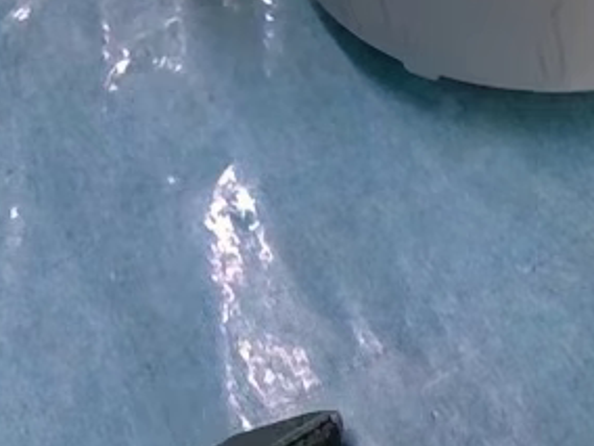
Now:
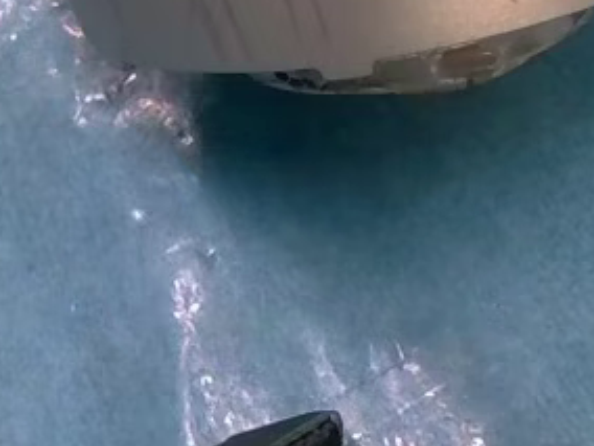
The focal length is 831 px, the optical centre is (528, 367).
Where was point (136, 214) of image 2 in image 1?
[171, 179]
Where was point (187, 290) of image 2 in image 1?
[223, 253]
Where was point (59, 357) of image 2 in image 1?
[100, 320]
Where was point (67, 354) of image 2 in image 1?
[108, 318]
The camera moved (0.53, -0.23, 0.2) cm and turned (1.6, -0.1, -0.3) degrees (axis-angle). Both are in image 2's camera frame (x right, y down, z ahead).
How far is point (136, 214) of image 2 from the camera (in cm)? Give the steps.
Match in image 1: (171, 179)
Lens distortion: small
Corrected for the turn = (171, 179) rotated by (-1.6, 0.1, 0.3) degrees = (176, 202)
Parallax in x = 176 - 136 = 40 px
Pixels from centre = 176 - 528 = -352 px
Depth = (focal length × move right - pixels from centre × move ahead) / parallax = (831 × 0.53 - (-352) × 0.2) / 40 = (440.43 - (-70.4)) / 40 = 510.83 / 40 = 12.8 cm
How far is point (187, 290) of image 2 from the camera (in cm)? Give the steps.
Match in image 1: (223, 253)
Lens distortion: small
Corrected for the turn = (223, 253) rotated by (-1.6, 0.1, 0.3) degrees = (226, 275)
Parallax in x = 226 - 187 = 39 px
Pixels from centre = 226 - 528 = -302 px
Depth = (focal length × move right - pixels from centre × move ahead) / parallax = (831 × 0.53 - (-302) × 0.2) / 39 = (440.43 - (-60.4)) / 39 = 500.83 / 39 = 12.8 cm
